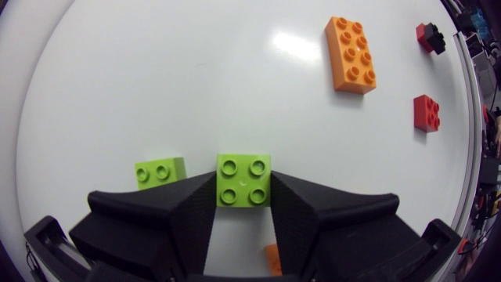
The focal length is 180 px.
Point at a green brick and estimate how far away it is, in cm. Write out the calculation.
Position in the image: (243, 179)
Opposite edges: (243, 153), (243, 207)
Size in the image = 207 - 153 = 54 px
Physical size ≈ 3.2 cm
Depth = focal length × physical size / size in the image = 180 × 3.2 / 54 = 10.7 cm
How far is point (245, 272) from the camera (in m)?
0.11
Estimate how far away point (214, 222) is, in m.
0.12
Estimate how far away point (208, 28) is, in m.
0.14
